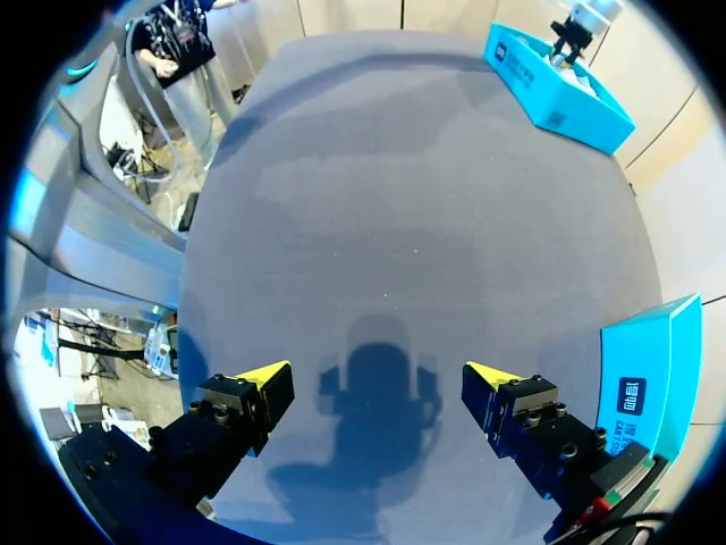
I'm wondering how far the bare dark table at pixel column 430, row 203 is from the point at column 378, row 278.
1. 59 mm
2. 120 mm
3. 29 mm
2. 120 mm
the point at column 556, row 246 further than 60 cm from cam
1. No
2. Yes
1. No
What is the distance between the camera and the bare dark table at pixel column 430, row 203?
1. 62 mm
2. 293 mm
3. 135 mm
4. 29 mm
2. 293 mm
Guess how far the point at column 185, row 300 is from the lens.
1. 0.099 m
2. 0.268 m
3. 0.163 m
2. 0.268 m
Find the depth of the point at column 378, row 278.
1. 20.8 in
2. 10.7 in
2. 10.7 in
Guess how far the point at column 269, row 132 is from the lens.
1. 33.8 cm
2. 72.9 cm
1. 33.8 cm
